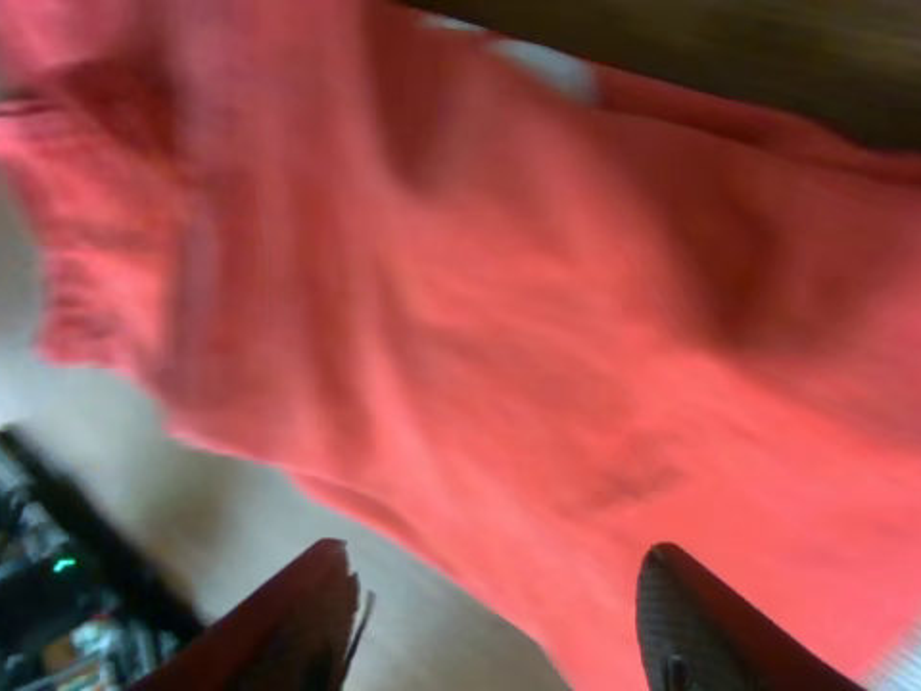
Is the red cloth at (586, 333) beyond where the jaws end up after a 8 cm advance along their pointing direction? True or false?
False
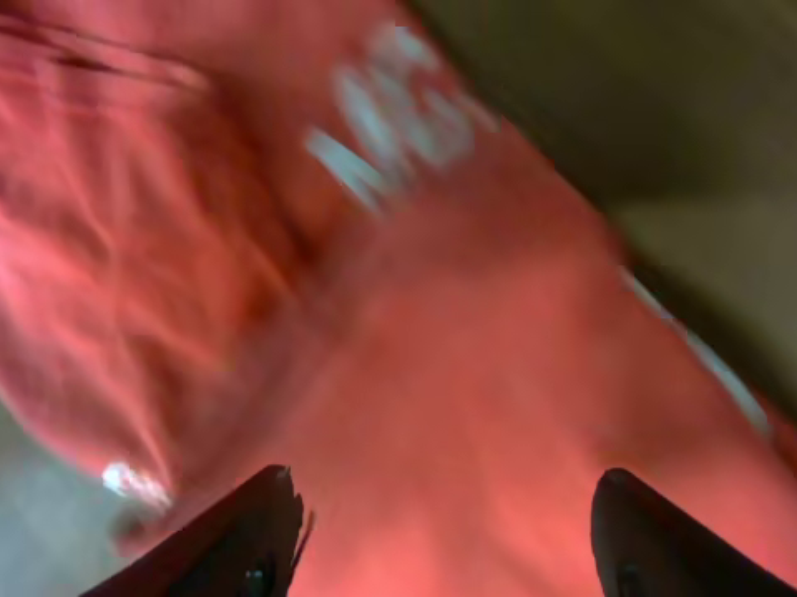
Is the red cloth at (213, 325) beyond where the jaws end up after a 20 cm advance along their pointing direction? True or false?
False
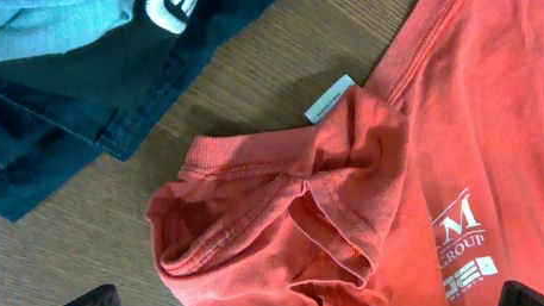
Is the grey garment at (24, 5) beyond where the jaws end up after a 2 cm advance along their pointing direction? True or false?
True
